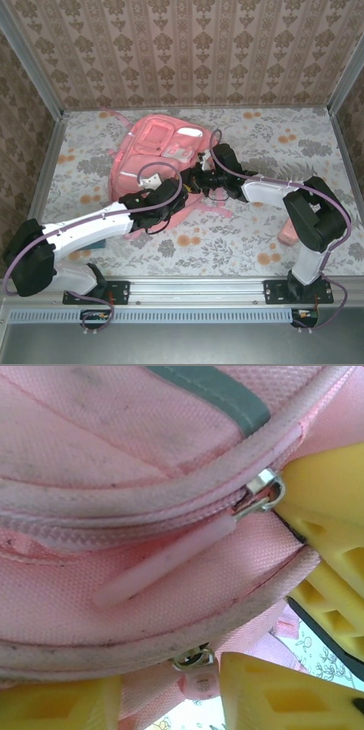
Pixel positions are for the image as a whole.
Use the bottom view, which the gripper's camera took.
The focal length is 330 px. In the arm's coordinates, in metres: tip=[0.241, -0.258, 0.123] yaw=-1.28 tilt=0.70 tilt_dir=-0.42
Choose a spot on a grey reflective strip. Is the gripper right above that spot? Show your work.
Grey reflective strip: at (203, 380)
Where the gripper would land: (170, 666)
Error right in the image ≈ -0.005 m, after correcting for the viewing angle (in raw pixels, the point is right of the landing spot)
Error up in the image ≈ 0.069 m
Image right, in the arm's axes = (cos(yaw), sin(yaw)) = (cos(-1.28), sin(-1.28)) = (0.287, -0.958)
Image up, in the arm's axes = (-sin(yaw), cos(yaw)) = (0.958, 0.287)
Move = error right × image right + error up × image up = -0.005 × (0.287, -0.958) + 0.069 × (0.958, 0.287) = (0.065, 0.025) m
Goal = tip + move = (0.241, -0.258) + (0.065, 0.025) = (0.306, -0.233) m
Distance to move = √(0.065² + 0.025²) = 0.070 m
Lined up (within 0.02 m)? 0.070 ≥ 0.02, so no
